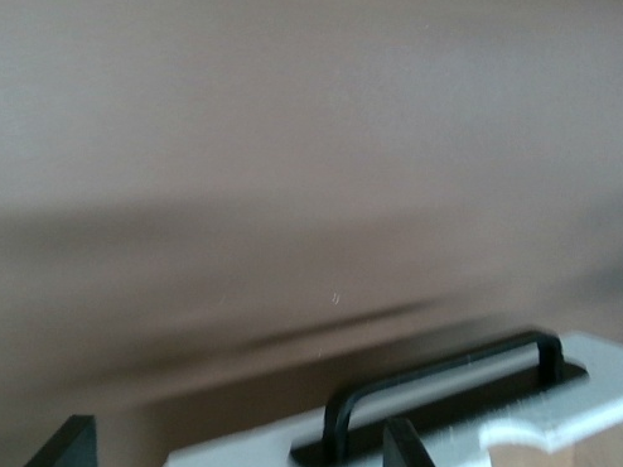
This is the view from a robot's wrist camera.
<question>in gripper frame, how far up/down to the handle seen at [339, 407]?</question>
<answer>1.5in down</answer>
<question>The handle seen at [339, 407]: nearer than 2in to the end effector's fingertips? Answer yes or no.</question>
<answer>No</answer>
